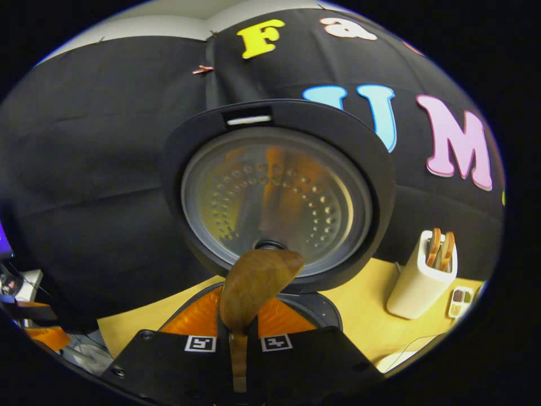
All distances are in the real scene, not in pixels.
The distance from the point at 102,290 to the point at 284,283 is 0.84 m.
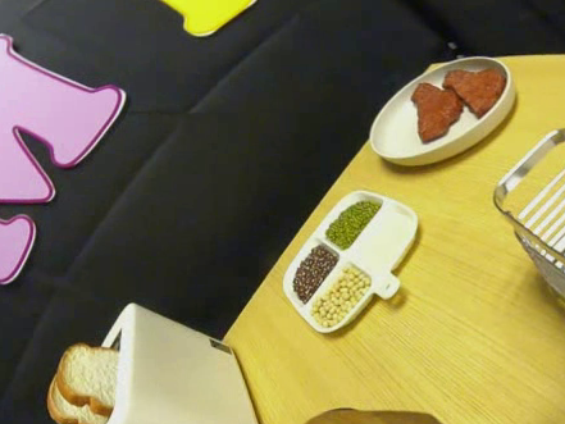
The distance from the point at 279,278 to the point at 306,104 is 0.35 m.
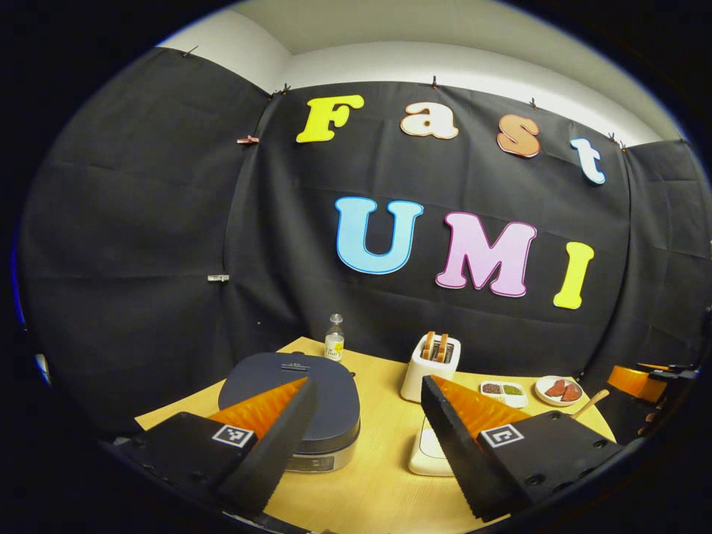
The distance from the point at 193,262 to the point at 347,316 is 0.69 m.
